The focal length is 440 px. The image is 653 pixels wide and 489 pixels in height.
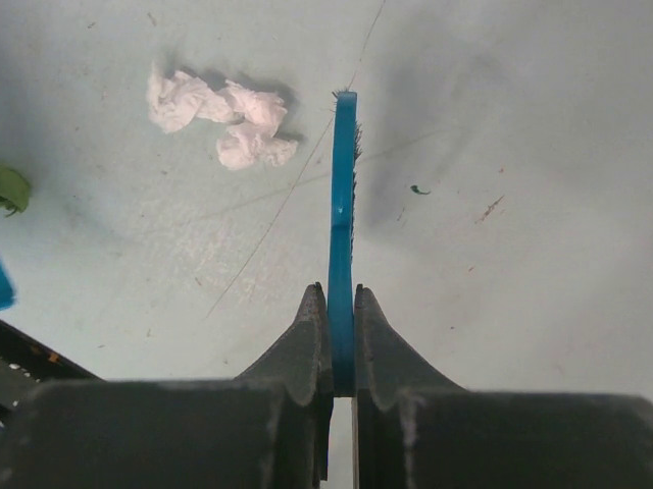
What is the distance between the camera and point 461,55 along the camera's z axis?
9.74 inches

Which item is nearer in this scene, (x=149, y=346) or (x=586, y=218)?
(x=586, y=218)

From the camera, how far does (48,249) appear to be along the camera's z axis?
312 mm

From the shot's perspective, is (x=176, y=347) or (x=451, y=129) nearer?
(x=451, y=129)

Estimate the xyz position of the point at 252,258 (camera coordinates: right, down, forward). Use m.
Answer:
(-0.049, 0.009, 0.298)

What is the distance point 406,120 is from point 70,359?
29.8cm

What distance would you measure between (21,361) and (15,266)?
0.08 m

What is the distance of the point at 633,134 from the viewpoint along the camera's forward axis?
24.9 cm

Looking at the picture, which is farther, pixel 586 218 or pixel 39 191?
pixel 39 191

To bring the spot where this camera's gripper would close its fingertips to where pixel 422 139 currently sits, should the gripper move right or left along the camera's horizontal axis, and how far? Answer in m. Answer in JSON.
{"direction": "right", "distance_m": 0.052}

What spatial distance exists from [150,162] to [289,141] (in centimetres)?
9.1

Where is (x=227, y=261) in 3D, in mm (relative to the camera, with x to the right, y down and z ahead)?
(-66, 11, 300)

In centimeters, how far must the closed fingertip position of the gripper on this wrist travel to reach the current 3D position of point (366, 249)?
14.0

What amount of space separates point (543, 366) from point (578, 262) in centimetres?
7.8

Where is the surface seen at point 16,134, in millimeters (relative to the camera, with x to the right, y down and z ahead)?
(-198, -70, 290)

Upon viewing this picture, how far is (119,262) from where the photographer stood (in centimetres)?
30.9

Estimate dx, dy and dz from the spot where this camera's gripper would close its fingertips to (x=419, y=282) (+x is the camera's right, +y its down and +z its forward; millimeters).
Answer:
(56, 8, 141)

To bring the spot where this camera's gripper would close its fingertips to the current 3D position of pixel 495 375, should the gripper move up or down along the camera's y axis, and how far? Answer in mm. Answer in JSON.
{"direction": "down", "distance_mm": 76}

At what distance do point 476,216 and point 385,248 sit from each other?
0.202 feet

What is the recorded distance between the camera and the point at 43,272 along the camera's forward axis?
0.32m

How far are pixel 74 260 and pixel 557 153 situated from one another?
1.066 feet

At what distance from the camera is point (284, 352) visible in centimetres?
8.9

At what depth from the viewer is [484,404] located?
32 millimetres

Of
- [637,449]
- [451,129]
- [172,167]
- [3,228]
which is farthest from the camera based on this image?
[3,228]

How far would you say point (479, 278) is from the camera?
0.28m

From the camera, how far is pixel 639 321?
281mm

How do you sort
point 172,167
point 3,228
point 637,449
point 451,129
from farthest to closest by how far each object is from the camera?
point 3,228, point 172,167, point 451,129, point 637,449
